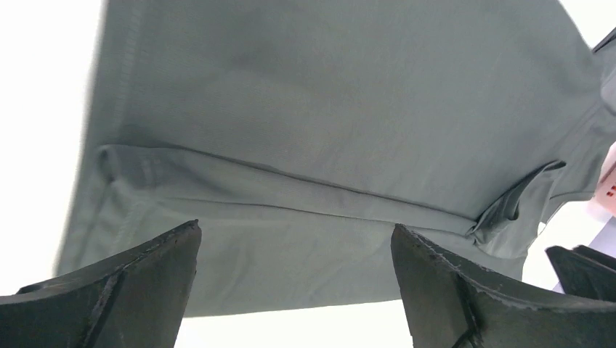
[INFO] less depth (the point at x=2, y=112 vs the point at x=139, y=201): The point at x=2, y=112
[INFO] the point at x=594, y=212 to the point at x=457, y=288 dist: 64.1 cm
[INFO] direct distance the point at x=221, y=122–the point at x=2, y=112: 9.4 cm
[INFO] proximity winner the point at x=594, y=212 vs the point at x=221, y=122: The point at x=221, y=122
